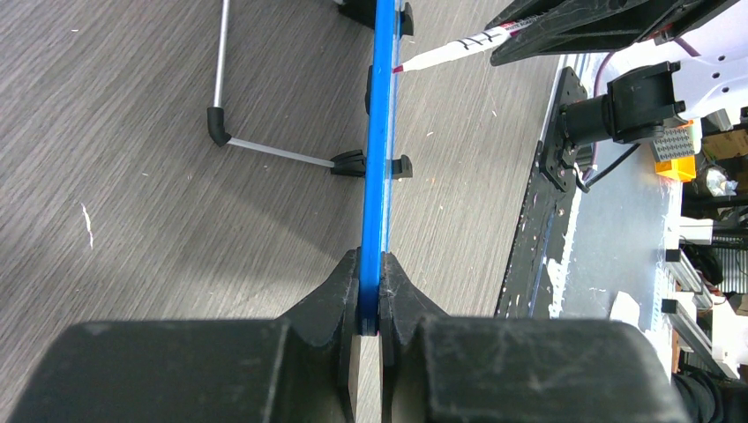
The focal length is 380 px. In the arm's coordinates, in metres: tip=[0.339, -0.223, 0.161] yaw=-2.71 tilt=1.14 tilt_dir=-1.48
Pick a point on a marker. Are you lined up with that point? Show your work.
Marker: at (487, 40)
Going straight down, the gripper lands at: (246, 266)
Error right in the picture ≈ 0.088 m
Error up in the picture ≈ 0.130 m
Picture right, in the arm's axes = (cos(yaw), sin(yaw)) = (cos(-2.71), sin(-2.71)) = (-0.908, -0.418)
Picture up, in the arm's axes = (-sin(yaw), cos(yaw)) = (0.418, -0.908)
Move = error right × picture right + error up × picture up = 0.088 × (-0.908, -0.418) + 0.130 × (0.418, -0.908) = (-0.026, -0.155) m
Target = tip + move = (0.339, -0.223) + (-0.026, -0.155) = (0.313, -0.378) m
Distance to move = √((-0.026)² + (-0.155)²) = 0.157 m
Lined up (within 0.02 m)? 0.157 ≥ 0.02, so no
